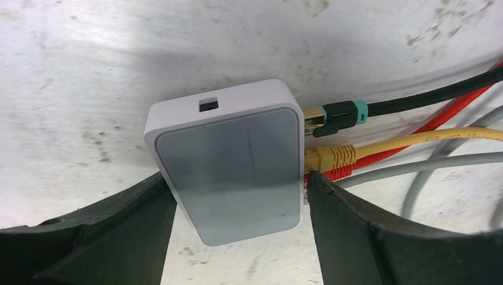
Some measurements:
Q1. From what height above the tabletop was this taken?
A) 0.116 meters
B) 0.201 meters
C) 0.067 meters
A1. A

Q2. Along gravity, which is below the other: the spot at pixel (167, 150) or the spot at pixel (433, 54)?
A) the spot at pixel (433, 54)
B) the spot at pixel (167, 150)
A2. A

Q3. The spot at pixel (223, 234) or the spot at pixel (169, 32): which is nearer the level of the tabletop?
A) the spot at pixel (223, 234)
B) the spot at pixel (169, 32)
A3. B

